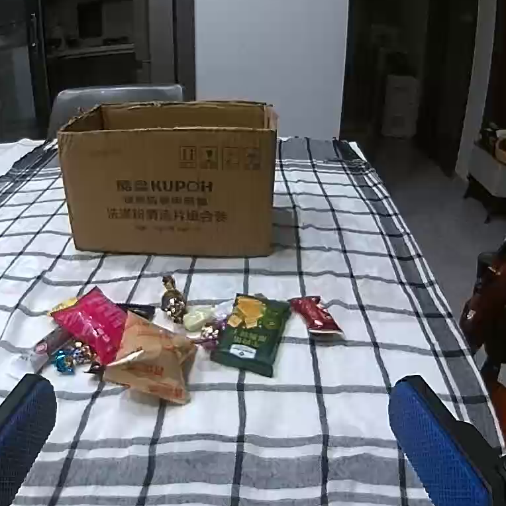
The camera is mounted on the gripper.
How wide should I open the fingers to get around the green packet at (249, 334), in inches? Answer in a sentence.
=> The physical width of the green packet at (249, 334) comes out to 1.9 in.
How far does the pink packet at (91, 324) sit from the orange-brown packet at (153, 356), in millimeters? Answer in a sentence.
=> A straight line from the orange-brown packet at (153, 356) to the pink packet at (91, 324) would be 67 mm long.
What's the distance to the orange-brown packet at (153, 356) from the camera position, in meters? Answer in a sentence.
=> The orange-brown packet at (153, 356) appears at a camera distance of 0.292 m.
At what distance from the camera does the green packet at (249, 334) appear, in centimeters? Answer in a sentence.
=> The depth of the green packet at (249, 334) is 34.2 cm.
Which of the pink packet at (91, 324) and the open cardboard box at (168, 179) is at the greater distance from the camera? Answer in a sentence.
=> In terms of distance to the camera, between the pink packet at (91, 324) and the open cardboard box at (168, 179) the larger belongs to the open cardboard box.
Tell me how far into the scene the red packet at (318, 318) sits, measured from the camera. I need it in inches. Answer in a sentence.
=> The distance between the lens and the red packet at (318, 318) is 13.9 in.
